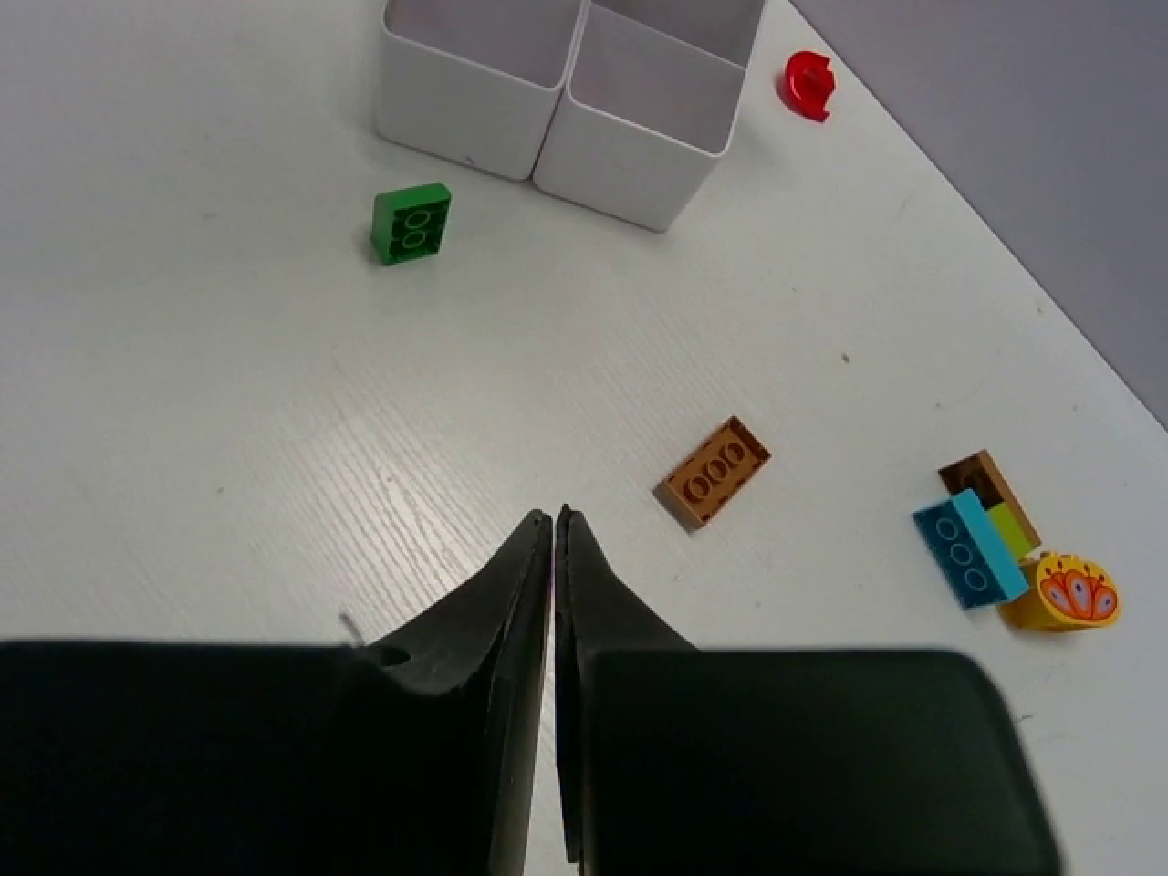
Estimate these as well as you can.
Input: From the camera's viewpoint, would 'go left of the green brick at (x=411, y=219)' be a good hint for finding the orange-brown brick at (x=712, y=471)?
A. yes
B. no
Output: B.
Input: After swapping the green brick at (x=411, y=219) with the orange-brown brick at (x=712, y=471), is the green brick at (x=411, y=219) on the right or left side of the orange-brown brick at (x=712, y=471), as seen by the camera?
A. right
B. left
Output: A.
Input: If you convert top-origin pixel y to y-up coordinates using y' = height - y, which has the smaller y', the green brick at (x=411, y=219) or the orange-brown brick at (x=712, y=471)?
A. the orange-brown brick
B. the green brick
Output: A.
